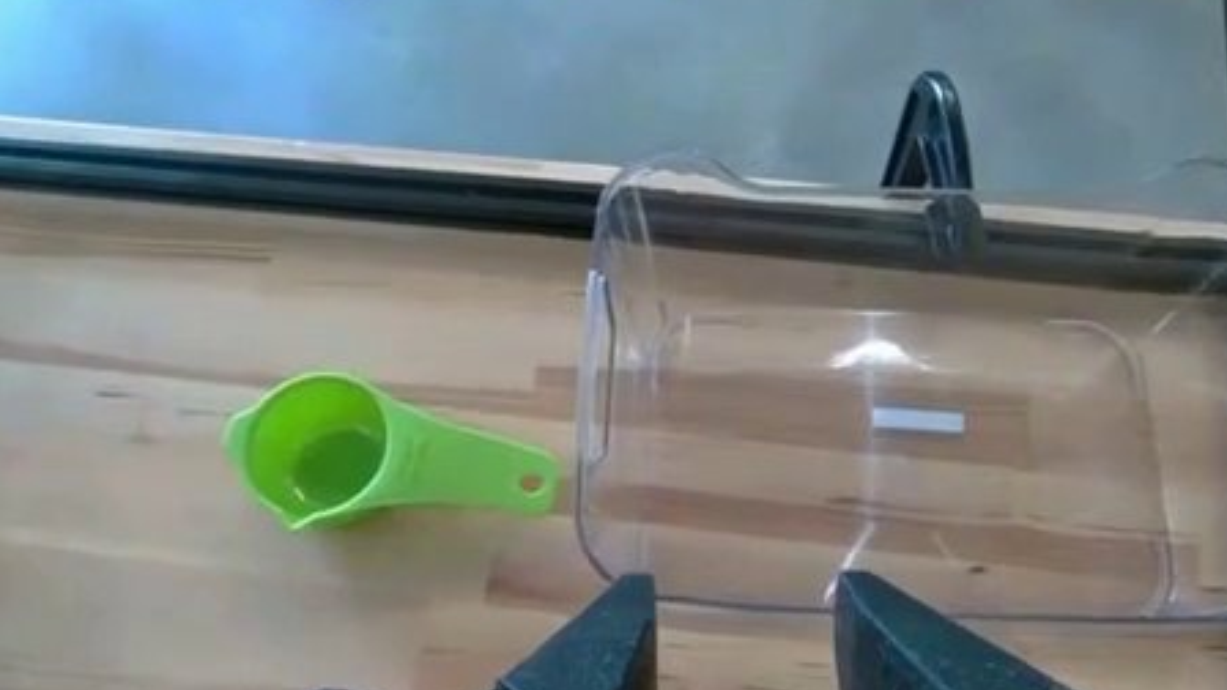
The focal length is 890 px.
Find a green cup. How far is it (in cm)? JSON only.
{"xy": [340, 453], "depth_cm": 40.4}
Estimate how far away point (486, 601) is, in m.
0.39
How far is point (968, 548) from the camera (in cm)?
38.4
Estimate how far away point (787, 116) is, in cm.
147.6
